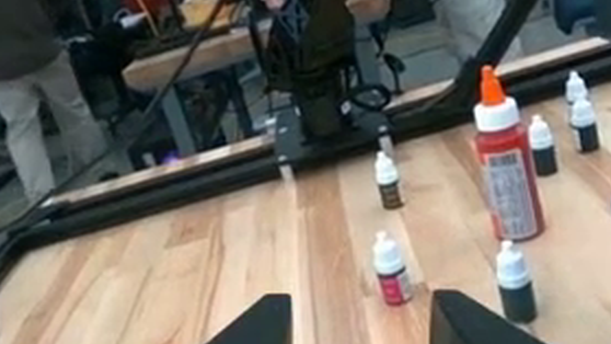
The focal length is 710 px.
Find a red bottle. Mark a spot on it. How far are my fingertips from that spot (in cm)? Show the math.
Where the fingertips would meet: at (367, 327), depth ≈ 11.0 cm
Red bottle: at (502, 141), depth ≈ 46.8 cm
Ahead = object depth − fingertip depth = 46.8 − 11.0 = 35.8 cm
Right of the fingertips ≈ 12.3 cm
Down from the fingertips ≈ -6.0 cm
Straight-line distance = √(ahead² + right² + down²) = √(35.8² + 12.3² + (-6.0)²) = 38.3 cm
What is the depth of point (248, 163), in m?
0.79
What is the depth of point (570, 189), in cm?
54.3
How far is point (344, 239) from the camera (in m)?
0.58
